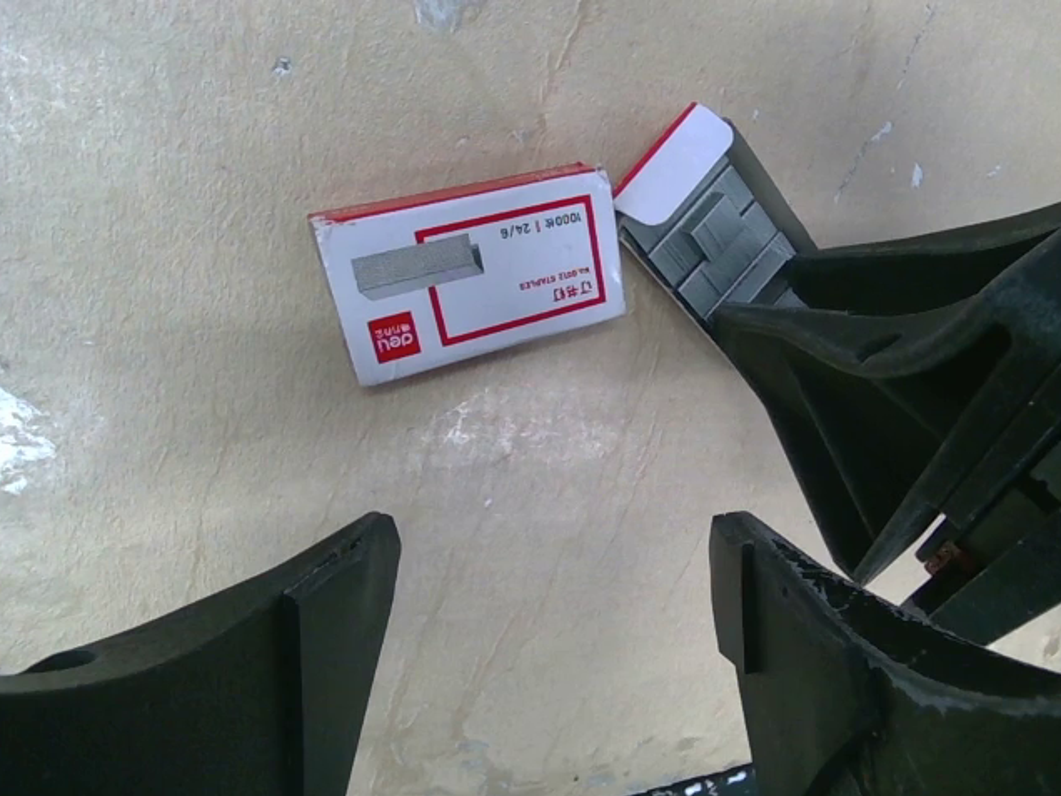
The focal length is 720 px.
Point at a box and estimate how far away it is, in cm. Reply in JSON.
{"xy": [472, 267], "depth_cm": 16.5}
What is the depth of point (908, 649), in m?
0.08
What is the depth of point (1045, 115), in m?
0.25
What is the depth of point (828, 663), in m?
0.08
